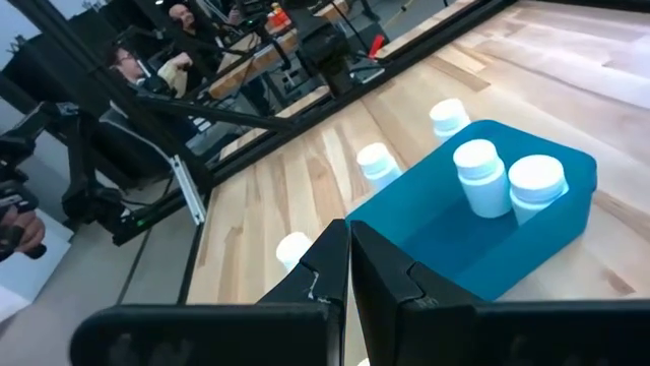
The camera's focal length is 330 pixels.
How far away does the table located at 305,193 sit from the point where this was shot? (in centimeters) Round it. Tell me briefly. Along the camera's viewing axis, the table located at 305,193 is 53 centimeters out.
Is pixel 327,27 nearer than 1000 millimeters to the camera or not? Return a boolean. true
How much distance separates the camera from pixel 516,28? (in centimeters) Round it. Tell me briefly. The camera is separated from pixel 516,28 by 55 centimeters.
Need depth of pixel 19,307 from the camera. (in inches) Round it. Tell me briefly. The z-distance from the camera to pixel 19,307 is 121 inches.
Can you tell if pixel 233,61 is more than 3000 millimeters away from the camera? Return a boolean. false
